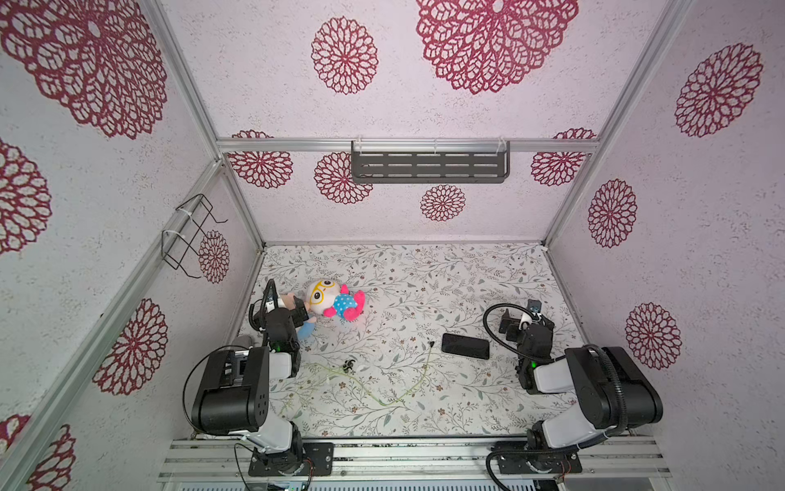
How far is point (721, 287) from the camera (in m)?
0.628
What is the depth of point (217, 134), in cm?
93.1
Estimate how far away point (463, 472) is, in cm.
74.7
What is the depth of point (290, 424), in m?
0.674
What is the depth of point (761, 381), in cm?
56.6
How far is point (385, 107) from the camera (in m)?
0.878
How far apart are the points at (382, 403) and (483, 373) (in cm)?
30.8
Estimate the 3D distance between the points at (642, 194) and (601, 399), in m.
0.664
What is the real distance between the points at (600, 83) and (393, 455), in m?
1.133
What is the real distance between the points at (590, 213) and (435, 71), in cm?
69.0
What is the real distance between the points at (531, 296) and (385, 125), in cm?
75.2
